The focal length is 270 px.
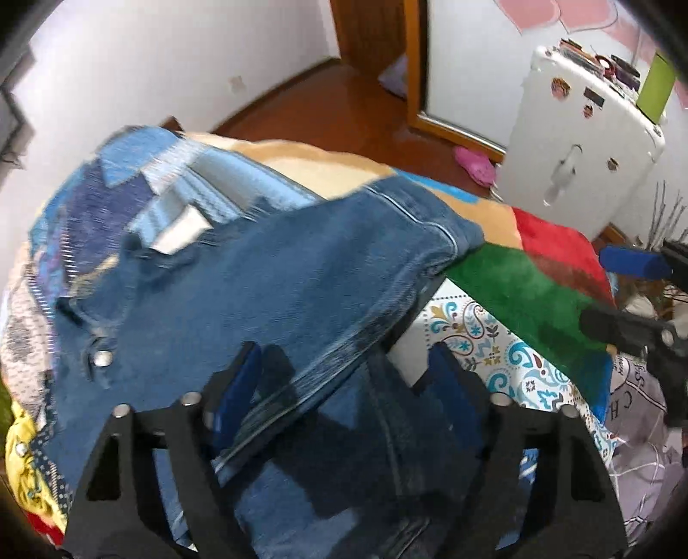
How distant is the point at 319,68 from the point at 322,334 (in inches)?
84.40

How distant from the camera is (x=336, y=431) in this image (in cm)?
12.7

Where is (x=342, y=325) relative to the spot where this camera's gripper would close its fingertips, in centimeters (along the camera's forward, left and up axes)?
(1.6, 0.1, 0.8)

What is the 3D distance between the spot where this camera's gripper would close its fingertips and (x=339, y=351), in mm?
12

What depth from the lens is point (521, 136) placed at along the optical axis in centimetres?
51.0

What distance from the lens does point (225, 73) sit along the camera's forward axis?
1.059 meters

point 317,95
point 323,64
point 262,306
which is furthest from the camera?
point 323,64

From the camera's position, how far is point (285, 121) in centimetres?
124.0

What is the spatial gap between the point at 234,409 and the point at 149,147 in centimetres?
62.8

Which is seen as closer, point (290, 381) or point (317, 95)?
point (290, 381)

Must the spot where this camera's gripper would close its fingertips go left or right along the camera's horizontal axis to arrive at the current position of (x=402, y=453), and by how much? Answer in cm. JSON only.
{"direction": "right", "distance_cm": 3.2}

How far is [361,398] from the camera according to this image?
0.444 ft

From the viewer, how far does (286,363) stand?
0.137 m

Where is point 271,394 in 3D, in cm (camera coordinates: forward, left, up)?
(12.5, 3.8, -6.1)

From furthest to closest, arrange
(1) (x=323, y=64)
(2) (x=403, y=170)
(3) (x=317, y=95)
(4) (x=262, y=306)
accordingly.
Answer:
(1) (x=323, y=64) → (3) (x=317, y=95) → (2) (x=403, y=170) → (4) (x=262, y=306)

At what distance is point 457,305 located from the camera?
0.549 ft

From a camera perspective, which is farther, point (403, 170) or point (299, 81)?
point (299, 81)

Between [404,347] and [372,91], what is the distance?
161.3 cm

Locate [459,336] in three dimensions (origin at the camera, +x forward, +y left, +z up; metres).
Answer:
(0.160, -0.075, -0.039)

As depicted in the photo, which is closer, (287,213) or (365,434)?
(365,434)

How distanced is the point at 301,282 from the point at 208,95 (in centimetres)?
155.9

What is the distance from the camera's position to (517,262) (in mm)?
178

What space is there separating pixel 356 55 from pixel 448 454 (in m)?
2.117

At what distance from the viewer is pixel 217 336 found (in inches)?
6.41

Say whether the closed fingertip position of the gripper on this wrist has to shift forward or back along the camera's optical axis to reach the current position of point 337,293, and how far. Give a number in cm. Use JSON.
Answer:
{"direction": "forward", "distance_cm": 2.5}

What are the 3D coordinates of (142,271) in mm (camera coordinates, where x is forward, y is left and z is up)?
(205, 199, 5)
